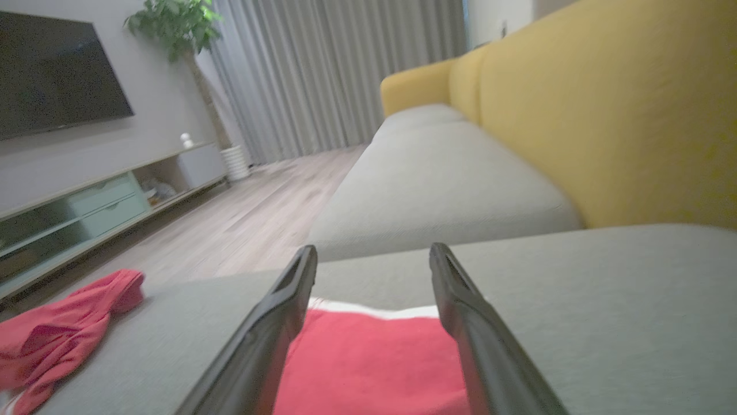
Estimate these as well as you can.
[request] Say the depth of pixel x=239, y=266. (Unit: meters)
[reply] Roughly 1.319 m.
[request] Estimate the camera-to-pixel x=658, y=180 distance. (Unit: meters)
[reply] Roughly 0.404 m.
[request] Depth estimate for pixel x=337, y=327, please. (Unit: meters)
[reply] Roughly 0.233 m.
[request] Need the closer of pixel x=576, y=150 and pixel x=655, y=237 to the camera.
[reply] Pixel x=655, y=237.
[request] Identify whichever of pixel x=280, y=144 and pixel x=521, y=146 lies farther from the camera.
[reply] Pixel x=280, y=144.
